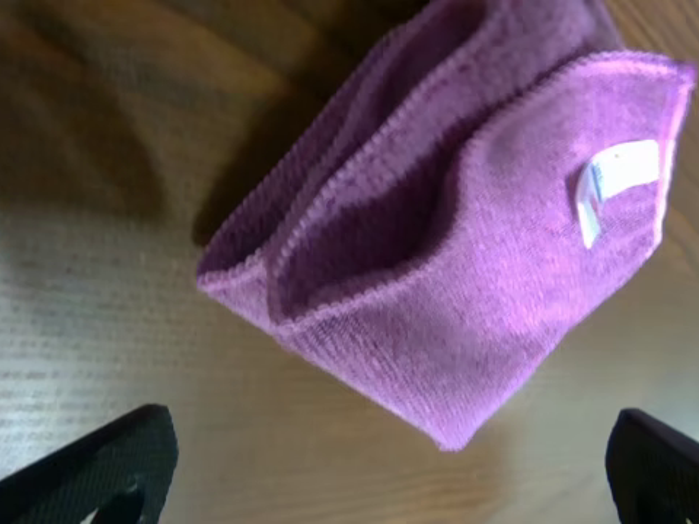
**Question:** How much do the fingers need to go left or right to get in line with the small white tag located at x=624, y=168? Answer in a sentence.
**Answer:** Taken left-right from the claw, the small white tag located at x=624, y=168 is located 7.6 cm right.

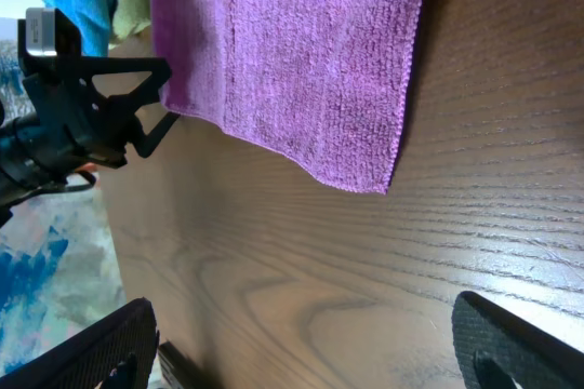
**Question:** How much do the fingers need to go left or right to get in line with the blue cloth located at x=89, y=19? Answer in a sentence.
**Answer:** Taken left-right from the claw, the blue cloth located at x=89, y=19 is located 23.3 cm left.

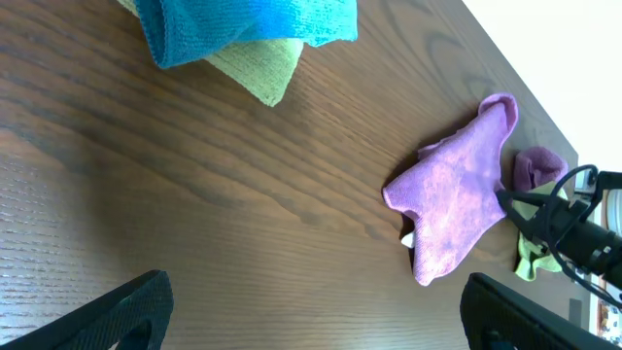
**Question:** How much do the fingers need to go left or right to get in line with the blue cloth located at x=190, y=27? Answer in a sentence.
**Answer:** Taken left-right from the claw, the blue cloth located at x=190, y=27 is located 5.6 cm left.

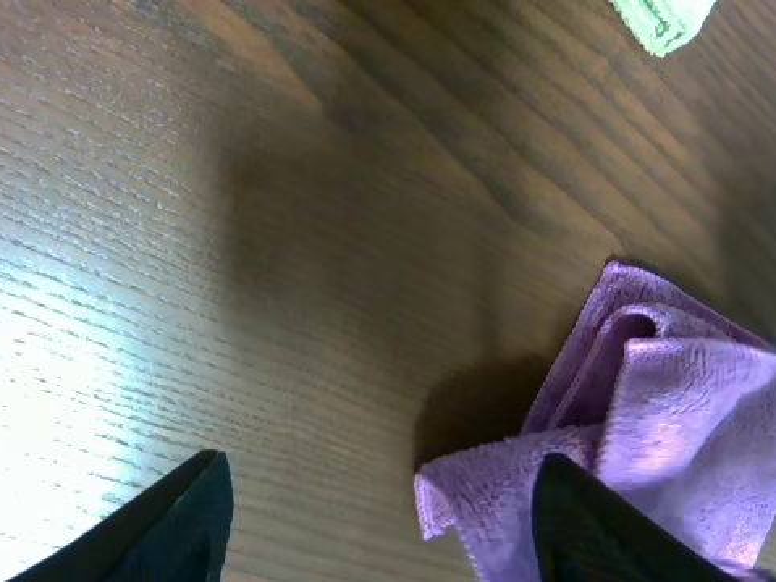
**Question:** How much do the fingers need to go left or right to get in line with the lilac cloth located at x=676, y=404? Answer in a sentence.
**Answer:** Taken left-right from the claw, the lilac cloth located at x=676, y=404 is located 10.7 cm right.

